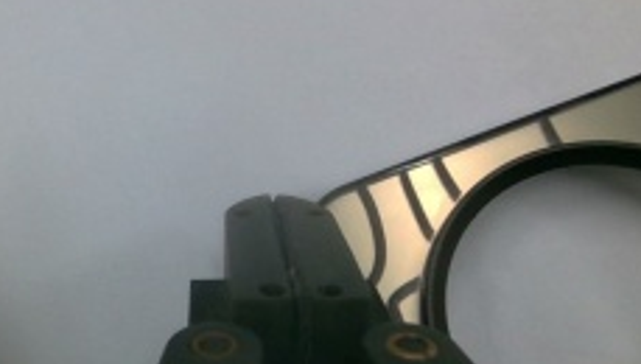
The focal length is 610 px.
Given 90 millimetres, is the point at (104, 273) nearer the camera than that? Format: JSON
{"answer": false}
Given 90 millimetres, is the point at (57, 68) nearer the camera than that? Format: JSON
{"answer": false}
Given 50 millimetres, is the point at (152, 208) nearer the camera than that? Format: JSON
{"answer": false}
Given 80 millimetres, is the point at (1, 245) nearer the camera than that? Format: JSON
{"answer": false}
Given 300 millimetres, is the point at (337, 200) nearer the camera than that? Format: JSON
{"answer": true}
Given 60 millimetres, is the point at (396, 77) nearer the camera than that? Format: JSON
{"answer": false}
